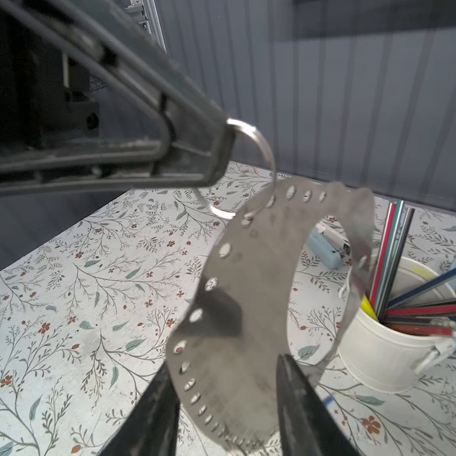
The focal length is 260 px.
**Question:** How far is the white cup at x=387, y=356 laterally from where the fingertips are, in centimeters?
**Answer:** Right by 16 centimeters

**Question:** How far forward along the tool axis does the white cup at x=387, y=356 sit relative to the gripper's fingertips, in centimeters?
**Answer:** 10 centimeters

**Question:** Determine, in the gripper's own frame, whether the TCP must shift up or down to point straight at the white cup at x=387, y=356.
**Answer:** Down

